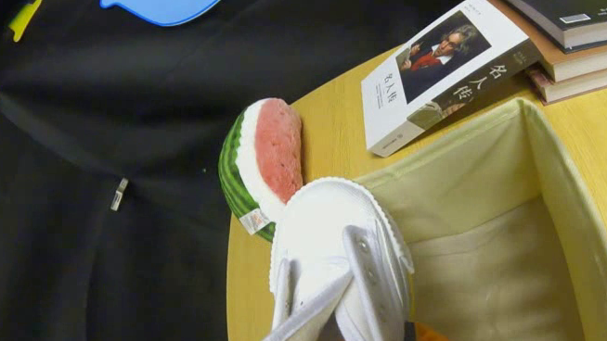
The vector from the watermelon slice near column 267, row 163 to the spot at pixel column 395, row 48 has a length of 15.2 inches.
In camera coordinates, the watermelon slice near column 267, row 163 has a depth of 19.6 inches.
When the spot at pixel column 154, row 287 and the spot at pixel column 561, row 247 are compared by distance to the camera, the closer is the spot at pixel column 561, row 247.
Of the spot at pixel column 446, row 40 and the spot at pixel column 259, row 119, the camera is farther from the spot at pixel column 259, row 119.
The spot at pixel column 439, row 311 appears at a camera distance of 10.2 inches.
